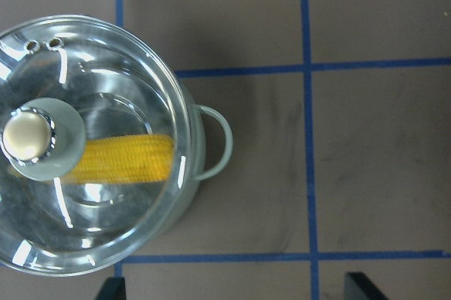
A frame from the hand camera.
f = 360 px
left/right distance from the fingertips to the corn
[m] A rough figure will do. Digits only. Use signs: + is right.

-0.09

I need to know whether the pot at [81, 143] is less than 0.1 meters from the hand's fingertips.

no

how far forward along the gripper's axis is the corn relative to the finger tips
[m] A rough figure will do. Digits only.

0.21

